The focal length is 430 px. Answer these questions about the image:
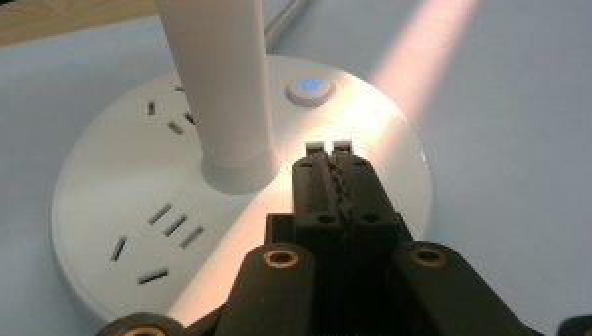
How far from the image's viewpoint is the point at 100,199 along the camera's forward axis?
0.13m

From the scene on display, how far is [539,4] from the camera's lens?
0.793 feet

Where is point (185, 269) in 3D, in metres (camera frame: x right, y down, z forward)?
(-0.029, 0.026, 0.111)

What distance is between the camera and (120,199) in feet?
0.42

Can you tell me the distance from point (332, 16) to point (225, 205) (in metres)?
0.15

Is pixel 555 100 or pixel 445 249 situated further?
pixel 555 100

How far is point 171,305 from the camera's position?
0.10 metres

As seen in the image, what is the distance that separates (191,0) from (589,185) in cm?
15.5

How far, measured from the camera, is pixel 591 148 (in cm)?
17.3

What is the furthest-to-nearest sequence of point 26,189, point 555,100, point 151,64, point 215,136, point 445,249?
point 151,64, point 555,100, point 26,189, point 215,136, point 445,249

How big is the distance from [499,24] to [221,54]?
0.19 m

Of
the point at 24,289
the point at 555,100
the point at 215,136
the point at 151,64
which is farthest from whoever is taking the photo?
the point at 151,64

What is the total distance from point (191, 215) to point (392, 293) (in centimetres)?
6.7

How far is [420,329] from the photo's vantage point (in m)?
0.06

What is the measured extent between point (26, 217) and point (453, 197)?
6.29 inches

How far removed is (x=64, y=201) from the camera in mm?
127

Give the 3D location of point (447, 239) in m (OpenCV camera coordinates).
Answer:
(0.052, 0.024, 0.147)

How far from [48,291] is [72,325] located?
0.054ft

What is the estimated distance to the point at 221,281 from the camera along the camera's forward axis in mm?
108

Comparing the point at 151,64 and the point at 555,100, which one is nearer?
the point at 555,100

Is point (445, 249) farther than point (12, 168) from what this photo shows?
No

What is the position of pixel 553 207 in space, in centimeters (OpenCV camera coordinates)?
(9.2, 1.4, 15.5)

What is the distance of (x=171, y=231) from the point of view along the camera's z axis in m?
0.12
